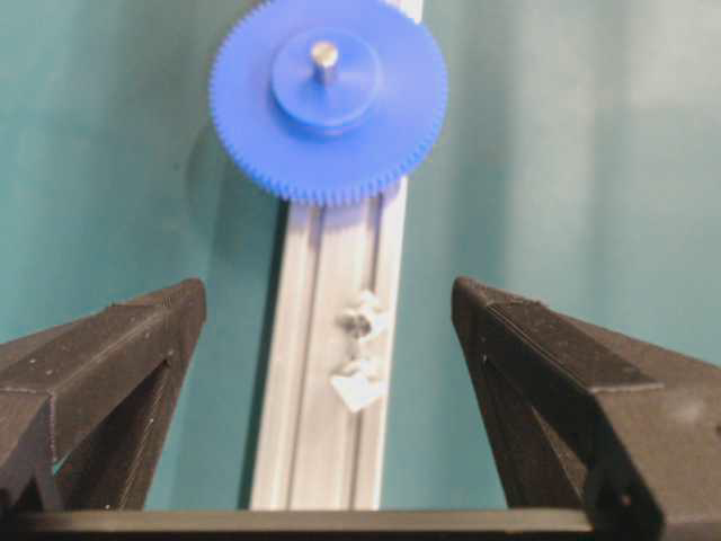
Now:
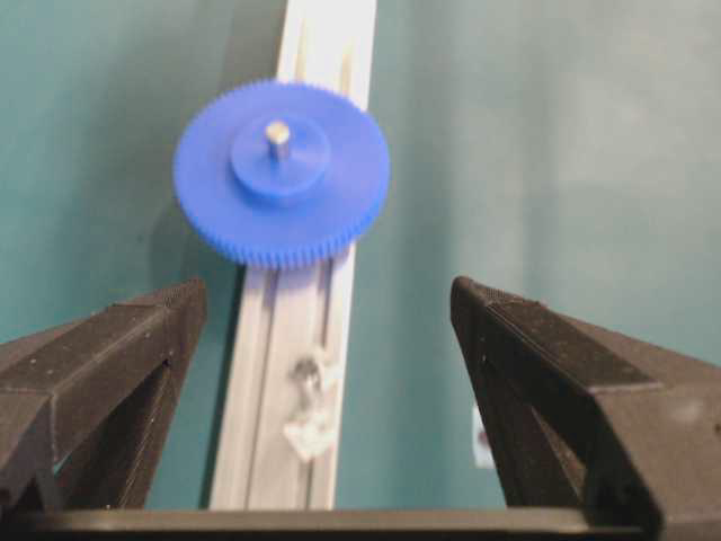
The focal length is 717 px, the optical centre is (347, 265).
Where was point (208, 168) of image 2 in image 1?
[247, 93]
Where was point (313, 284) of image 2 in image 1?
[362, 220]
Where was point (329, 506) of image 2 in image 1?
[379, 457]
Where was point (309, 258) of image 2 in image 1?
[357, 196]
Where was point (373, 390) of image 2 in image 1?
[424, 333]
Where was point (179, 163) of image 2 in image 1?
[215, 88]
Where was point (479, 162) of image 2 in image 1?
[545, 77]
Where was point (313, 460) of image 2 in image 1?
[362, 410]
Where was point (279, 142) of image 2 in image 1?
[326, 66]
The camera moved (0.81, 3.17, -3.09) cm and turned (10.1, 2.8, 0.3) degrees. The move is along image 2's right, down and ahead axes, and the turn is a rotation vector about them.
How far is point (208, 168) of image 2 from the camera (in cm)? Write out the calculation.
Same point in image 1: (247, 93)
Lens distortion: small
With the camera's turn undone = (247, 93) rotated by (-10.1, -2.8, -0.3) degrees = (213, 222)
Shift in y = 222 − 168 = 54 px
Pixels from centre = 222 − 265 = -43 px
Depth = (focal length × move down − pixels from centre × move ahead) ÷ shift = (717 × 3.17 − (-43) × (-3.09)) ÷ 54 = (2272.89 − 132.87) ÷ 54 = 2140.02 ÷ 54 = 39.6 cm
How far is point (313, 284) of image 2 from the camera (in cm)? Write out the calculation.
Same point in image 1: (362, 220)
Lens distortion: small
With the camera's turn undone = (362, 220) rotated by (-10.1, -2.8, -0.3) degrees = (327, 347)
Shift in y = 347 − 284 = 63 px
Pixels from centre = 347 − 265 = 82 px
Depth = (focal length × move down − pixels from centre × move ahead) ÷ shift = (717 × 3.17 − 82 × (-3.09)) ÷ 63 = (2272.89 − (-253.38)) ÷ 63 = 2526.27 ÷ 63 = 40.1 cm
